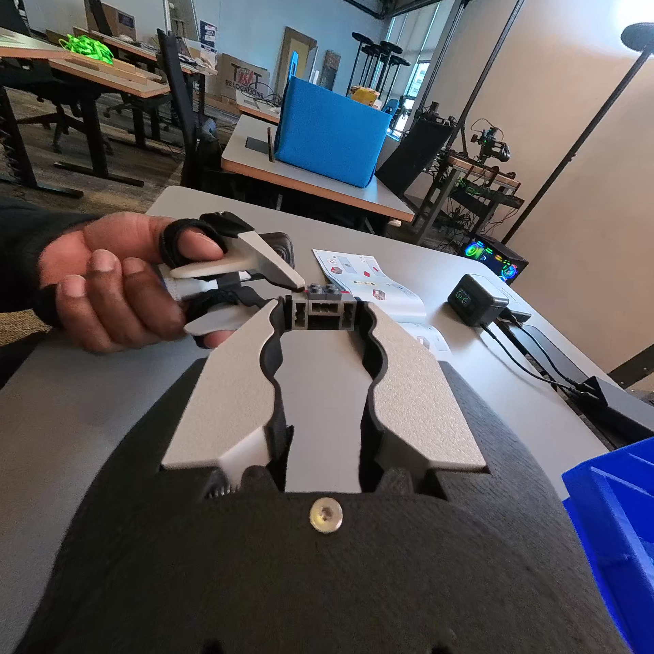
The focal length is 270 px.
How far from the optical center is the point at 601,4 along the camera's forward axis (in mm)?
2340

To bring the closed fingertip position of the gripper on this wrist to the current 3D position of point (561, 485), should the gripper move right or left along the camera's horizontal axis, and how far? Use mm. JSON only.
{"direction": "right", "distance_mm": 230}

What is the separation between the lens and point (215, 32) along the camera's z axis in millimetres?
4283

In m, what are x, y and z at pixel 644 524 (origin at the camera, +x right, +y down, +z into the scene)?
(0.273, 0.169, 0.236)

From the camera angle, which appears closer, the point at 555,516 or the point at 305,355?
the point at 555,516

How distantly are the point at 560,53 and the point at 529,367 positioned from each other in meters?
3.96

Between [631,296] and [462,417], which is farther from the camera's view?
[631,296]

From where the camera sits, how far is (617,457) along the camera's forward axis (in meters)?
0.21

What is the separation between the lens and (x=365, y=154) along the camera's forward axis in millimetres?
1089

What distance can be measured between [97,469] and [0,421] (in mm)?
70

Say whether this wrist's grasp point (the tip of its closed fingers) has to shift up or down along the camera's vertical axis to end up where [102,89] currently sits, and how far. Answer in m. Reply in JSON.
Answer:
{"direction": "up", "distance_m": 1.597}

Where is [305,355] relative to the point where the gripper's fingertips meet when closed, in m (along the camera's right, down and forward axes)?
(-0.022, 0.045, 0.140)

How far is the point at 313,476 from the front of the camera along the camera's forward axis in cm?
20.5

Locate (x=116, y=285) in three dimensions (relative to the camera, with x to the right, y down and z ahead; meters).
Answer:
(-0.128, -0.025, 0.167)

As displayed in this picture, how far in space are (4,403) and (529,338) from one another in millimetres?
650

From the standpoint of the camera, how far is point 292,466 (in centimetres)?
20.5

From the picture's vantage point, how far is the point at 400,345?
10.1cm

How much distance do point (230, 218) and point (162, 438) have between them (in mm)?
163

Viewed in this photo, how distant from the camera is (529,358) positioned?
442 mm

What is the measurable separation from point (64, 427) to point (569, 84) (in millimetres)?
4057

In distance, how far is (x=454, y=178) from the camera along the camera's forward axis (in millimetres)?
2384

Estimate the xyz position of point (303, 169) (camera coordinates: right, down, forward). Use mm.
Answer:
(-97, -644, 1121)

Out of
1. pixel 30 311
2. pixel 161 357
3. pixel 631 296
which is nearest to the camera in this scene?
pixel 161 357

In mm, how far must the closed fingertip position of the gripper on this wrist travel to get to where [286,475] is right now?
134

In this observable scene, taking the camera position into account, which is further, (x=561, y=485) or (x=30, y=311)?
(x=30, y=311)

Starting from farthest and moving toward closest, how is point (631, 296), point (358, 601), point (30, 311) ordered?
point (631, 296) → point (30, 311) → point (358, 601)

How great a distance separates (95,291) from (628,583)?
1.229 ft
